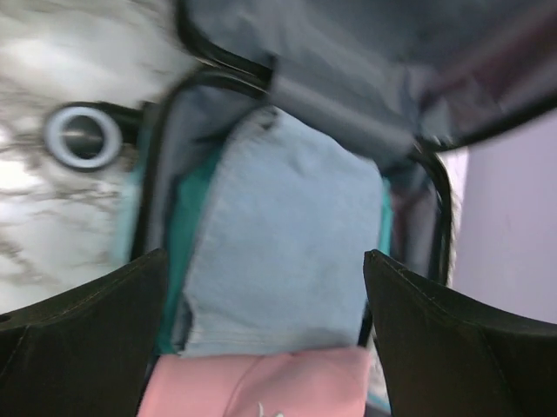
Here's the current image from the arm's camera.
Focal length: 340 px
Could you work out the distance between point (438, 29) and point (38, 86)?
[1] 21.3 cm
[2] 11.9 cm
[3] 38.0 cm
[3]
Could you work out the distance between point (277, 399) and point (209, 297)?
[1] 1.2 cm
[2] 5.3 cm
[3] 11.3 cm
[4] 2.5 cm
[3]
Could you work out the distance between point (499, 42) and point (383, 274)?
[1] 39.2 cm
[2] 23.2 cm
[1]
I want to know how far point (38, 86) is from the camera.
[1] 27.7 cm
[2] 60.3 cm
[1]
